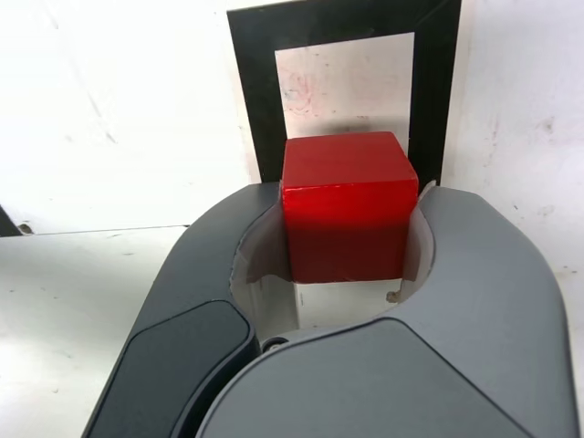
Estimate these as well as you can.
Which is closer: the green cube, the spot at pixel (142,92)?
No green cube in this image
